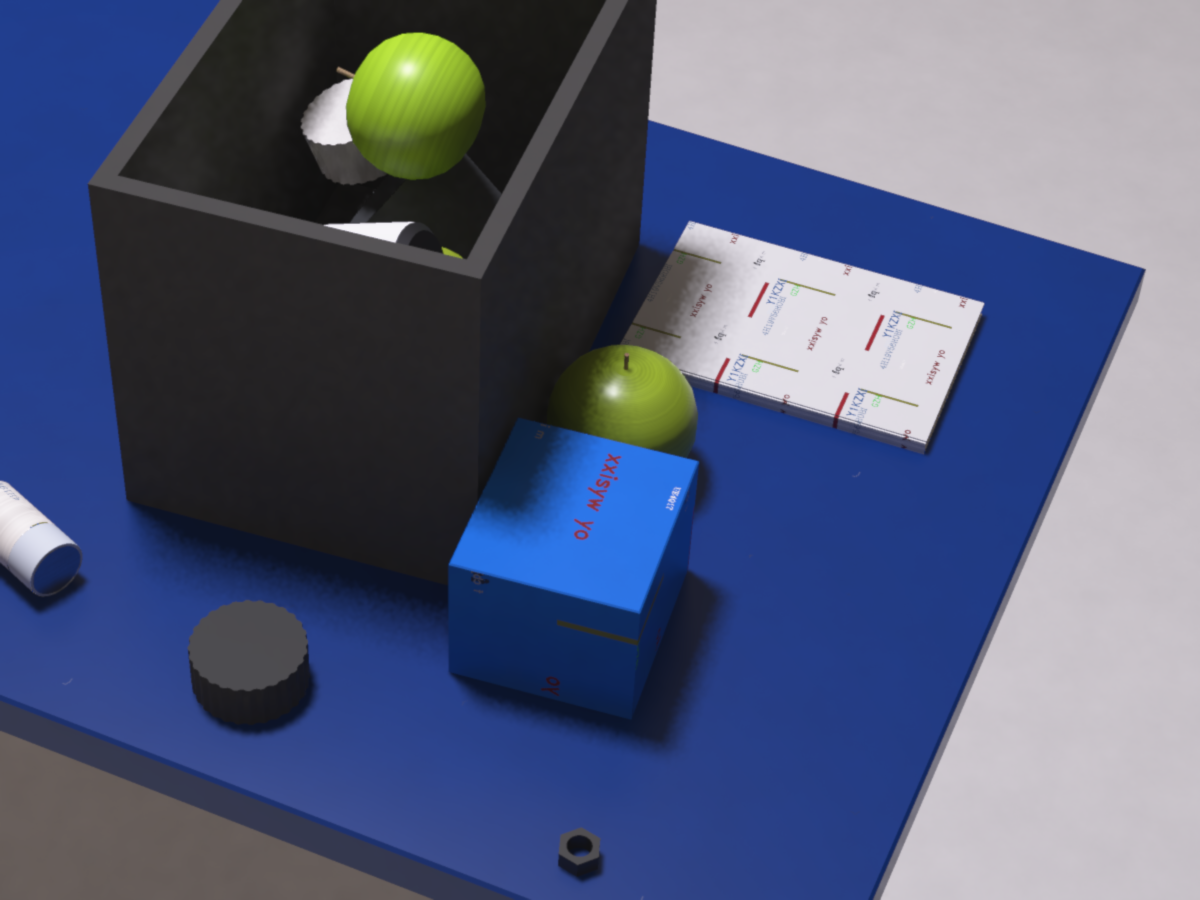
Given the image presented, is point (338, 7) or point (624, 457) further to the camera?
point (338, 7)

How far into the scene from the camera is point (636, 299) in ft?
5.062

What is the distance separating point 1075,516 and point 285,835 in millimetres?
1540

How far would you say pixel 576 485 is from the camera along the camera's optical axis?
1.317 meters

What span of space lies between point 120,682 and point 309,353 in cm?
19.6

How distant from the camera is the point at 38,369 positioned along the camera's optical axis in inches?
58.21

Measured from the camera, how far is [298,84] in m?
1.484

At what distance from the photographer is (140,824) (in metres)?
2.355

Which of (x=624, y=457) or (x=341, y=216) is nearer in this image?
(x=624, y=457)

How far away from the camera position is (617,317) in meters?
1.531

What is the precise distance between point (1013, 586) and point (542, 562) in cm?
29.2

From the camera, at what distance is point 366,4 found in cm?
150.3

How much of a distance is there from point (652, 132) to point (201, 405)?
435 mm

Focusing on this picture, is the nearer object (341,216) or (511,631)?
(511,631)

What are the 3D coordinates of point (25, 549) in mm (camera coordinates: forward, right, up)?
(1341, -295, -51)

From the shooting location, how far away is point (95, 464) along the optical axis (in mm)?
1428

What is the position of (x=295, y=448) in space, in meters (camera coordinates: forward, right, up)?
(1.339, -0.156, 0.001)
